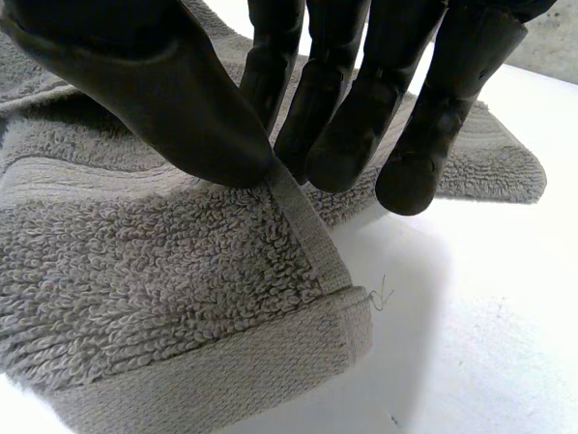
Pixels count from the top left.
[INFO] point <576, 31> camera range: 537 millimeters
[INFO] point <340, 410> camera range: 114 millimeters
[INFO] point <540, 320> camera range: 158 millimeters
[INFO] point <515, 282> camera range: 172 millimeters
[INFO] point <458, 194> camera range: 220 millimeters
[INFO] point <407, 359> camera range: 132 millimeters
